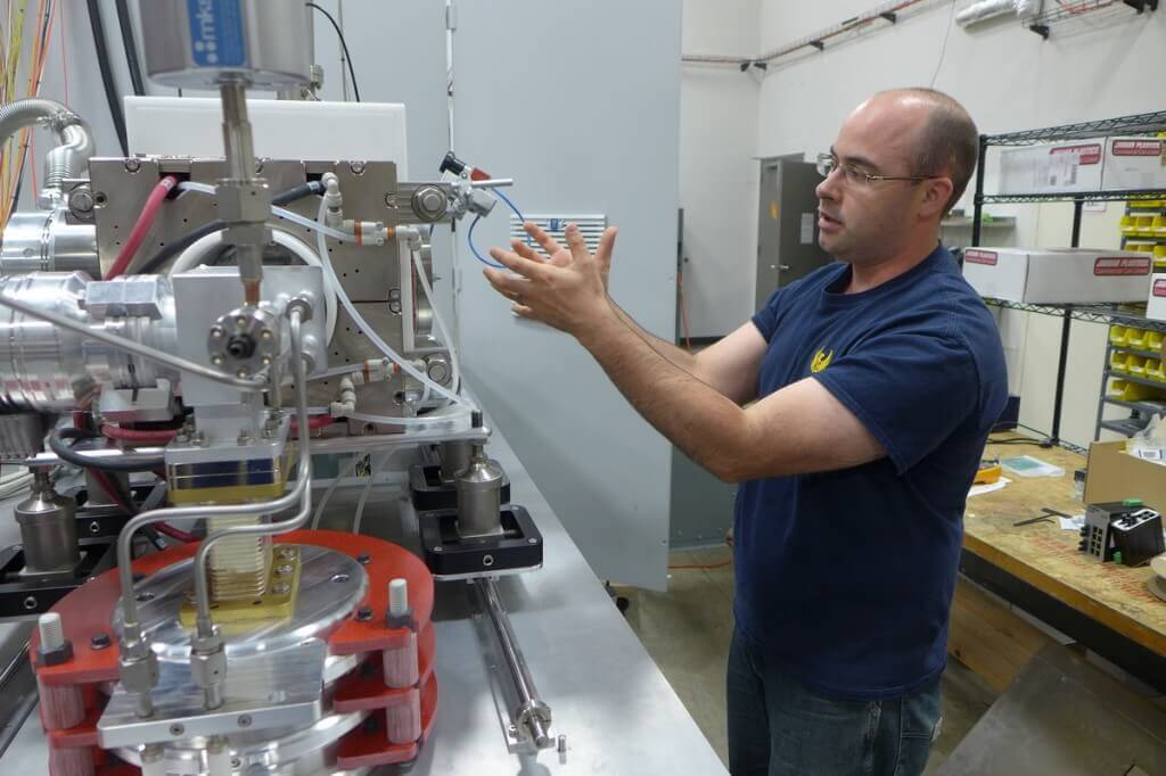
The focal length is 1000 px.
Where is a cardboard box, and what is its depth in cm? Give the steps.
Position in the image: (1059, 274)
Opposite edges: (963, 272), (1148, 277)
Size in the image = √((1148 − 963)² + (277 − 272)²) = 185 px
Real size ≈ 44.1 cm
Depth = focal length × real size / size in the image = 1000 × 44.1 / 185 = 238.4 cm
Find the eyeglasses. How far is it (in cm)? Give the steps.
Position in the image: (860, 175)
Opposite edges: (818, 165), (938, 176)
Size in the image = √((938 − 818)² + (176 − 165)²) = 121 px
Real size ≈ 16.6 cm
Depth = focal length × real size / size in the image = 1000 × 16.6 / 121 = 137.2 cm
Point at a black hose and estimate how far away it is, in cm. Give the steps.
Position in the image: (214, 228)
Opposite edges: (133, 272), (318, 181)
Size in the image = √((318 − 133)² + (272 − 181)²) = 206 px
Real size ≈ 20.7 cm
Depth = focal length × real size / size in the image = 1000 × 20.7 / 206 = 100.5 cm
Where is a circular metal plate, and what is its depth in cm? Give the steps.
Position in the image: (246, 640)
Opposite edges: (113, 626), (368, 591)
Size in the image = √((368 − 113)² + (626 − 591)²) = 257 px
Real size ≈ 22.8 cm
Depth = focal length × real size / size in the image = 1000 × 22.8 / 257 = 88.7 cm
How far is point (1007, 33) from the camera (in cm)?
333.7
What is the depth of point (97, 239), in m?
1.08
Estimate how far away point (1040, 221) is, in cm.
314.5
